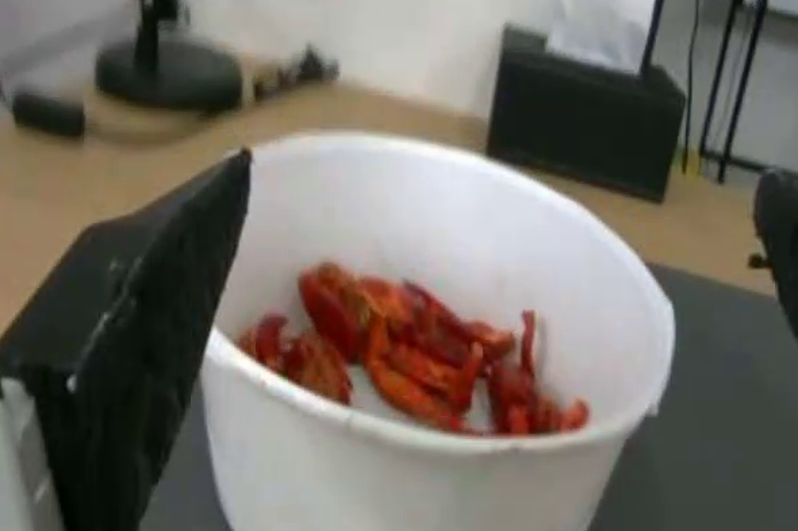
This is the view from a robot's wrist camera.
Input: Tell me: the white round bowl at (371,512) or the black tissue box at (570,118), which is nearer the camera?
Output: white round bowl
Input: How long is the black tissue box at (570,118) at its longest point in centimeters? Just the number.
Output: 19.9
